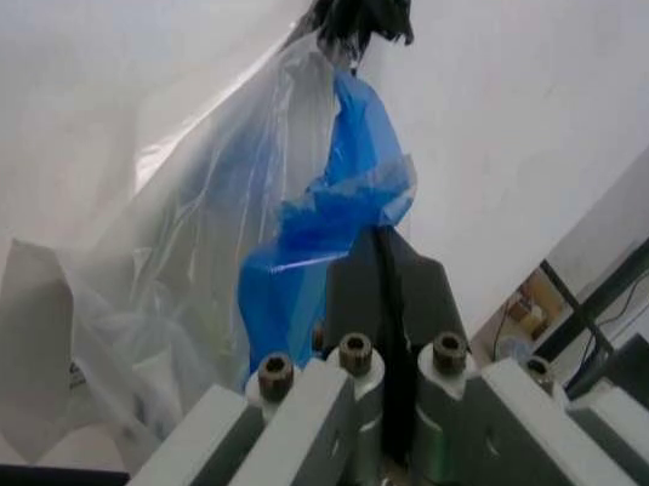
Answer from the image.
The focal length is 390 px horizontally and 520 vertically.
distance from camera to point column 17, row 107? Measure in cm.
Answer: 28.3 centimetres
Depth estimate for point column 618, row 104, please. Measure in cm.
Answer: 49.8 centimetres
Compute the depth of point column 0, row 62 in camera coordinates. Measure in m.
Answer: 0.268 metres
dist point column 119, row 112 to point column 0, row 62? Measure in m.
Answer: 0.070 metres
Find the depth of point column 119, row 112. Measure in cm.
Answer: 30.7 centimetres
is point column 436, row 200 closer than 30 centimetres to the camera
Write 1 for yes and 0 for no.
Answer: 0
